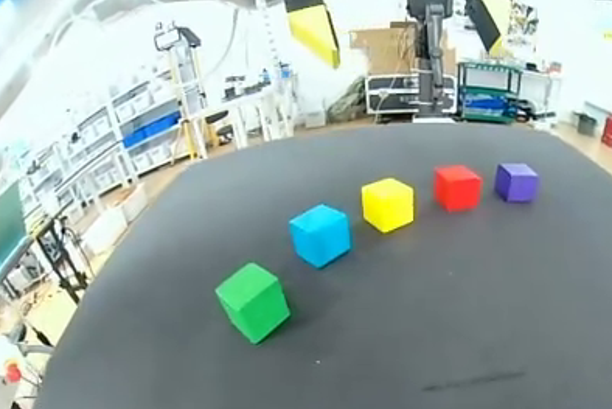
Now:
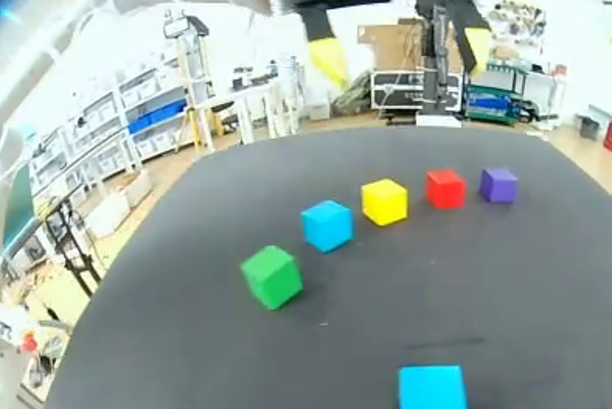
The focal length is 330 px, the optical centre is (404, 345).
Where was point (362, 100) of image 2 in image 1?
[357, 105]
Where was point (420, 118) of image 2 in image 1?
[416, 122]
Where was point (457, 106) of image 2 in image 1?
[453, 108]
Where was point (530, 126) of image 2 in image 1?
[528, 125]
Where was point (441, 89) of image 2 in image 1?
[437, 90]
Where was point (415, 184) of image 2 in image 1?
[422, 183]
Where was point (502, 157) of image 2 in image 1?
[512, 153]
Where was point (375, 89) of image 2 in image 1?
[369, 94]
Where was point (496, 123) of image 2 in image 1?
[493, 123]
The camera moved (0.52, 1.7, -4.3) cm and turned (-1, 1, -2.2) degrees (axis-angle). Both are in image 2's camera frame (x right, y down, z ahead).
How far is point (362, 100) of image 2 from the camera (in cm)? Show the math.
Match in image 1: (357, 105)
Lens distortion: too large to triangulate
Depth by eye ≈ 305.8 cm
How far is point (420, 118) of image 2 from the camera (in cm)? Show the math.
Match in image 1: (416, 122)
Lens distortion: too large to triangulate
Depth by eye ≈ 205.6 cm
